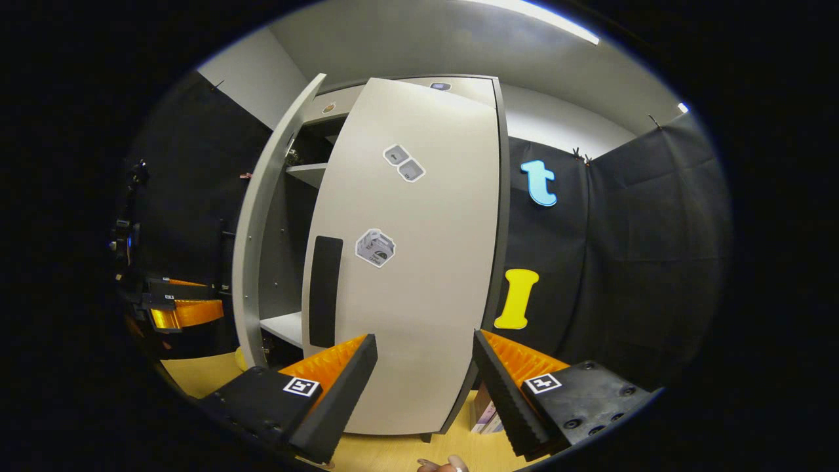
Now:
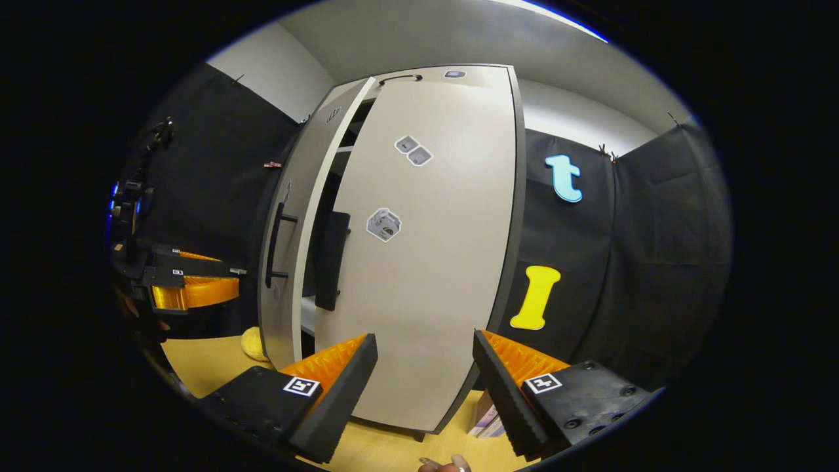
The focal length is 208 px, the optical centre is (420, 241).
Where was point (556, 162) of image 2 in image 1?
[531, 167]
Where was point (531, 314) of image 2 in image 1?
[514, 315]
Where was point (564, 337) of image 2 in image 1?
[546, 335]
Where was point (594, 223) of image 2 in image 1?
[569, 225]
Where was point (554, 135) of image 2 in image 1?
[530, 140]
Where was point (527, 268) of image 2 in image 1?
[507, 271]
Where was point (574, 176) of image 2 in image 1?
[549, 180]
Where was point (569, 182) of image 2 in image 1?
[544, 187]
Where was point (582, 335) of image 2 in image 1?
[565, 330]
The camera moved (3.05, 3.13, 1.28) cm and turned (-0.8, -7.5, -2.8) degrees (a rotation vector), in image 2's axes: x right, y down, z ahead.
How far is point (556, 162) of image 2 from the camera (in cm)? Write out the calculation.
In image 1: (531, 167)
Lens distortion: too large to triangulate
Estimated depth ≈ 75.6 cm
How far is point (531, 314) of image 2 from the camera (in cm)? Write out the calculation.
In image 1: (514, 315)
Lens distortion: too large to triangulate
Estimated depth ≈ 72.8 cm
